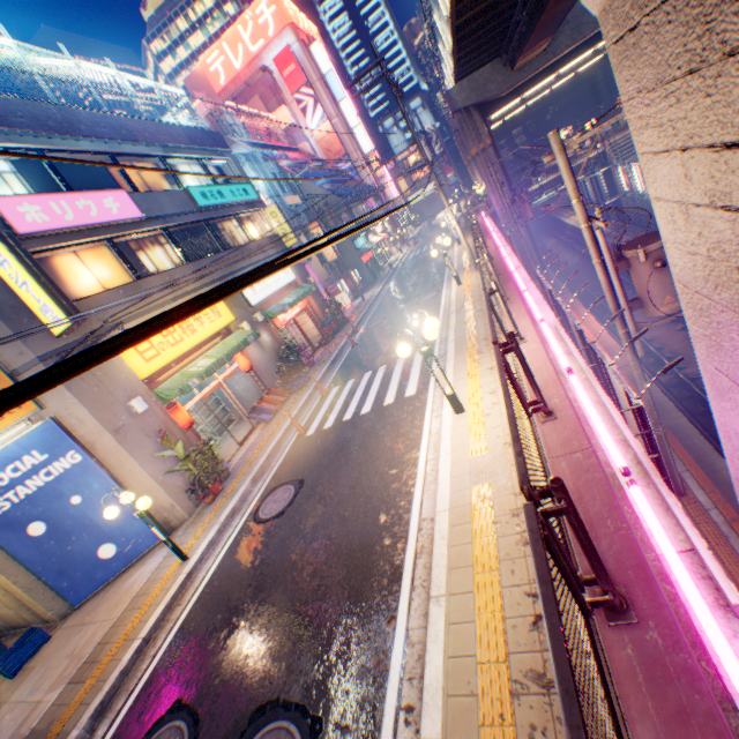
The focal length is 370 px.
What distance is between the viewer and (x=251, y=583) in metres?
7.23

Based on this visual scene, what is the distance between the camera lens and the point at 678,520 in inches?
141

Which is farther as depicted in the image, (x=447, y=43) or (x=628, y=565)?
(x=447, y=43)

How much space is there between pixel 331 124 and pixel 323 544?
54.3 m

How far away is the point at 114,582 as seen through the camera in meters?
9.97

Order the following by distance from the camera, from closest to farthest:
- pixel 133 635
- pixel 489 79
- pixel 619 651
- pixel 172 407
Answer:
pixel 619 651
pixel 133 635
pixel 172 407
pixel 489 79

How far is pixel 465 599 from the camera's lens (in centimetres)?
447

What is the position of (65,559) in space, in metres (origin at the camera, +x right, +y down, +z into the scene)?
(-7.82, 4.88, 9.49)

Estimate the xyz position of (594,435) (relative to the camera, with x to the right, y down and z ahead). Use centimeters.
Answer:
(333, 98, 548)

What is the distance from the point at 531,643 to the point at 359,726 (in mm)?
2162

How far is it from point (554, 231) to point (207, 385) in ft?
144

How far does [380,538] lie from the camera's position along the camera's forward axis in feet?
21.0

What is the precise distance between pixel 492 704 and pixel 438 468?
3.87 m

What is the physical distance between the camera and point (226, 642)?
20.5 feet

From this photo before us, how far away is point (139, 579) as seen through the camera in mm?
9391

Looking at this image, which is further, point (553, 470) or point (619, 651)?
point (553, 470)

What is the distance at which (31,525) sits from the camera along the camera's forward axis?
9.15 meters

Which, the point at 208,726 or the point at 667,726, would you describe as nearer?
the point at 667,726

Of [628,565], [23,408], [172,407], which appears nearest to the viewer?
[628,565]

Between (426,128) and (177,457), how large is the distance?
75.8 m

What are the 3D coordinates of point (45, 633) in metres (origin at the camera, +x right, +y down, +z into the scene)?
(-8.03, 6.54, 9.16)

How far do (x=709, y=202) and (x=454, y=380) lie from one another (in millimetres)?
7200

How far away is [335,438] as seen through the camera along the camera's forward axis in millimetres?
10789
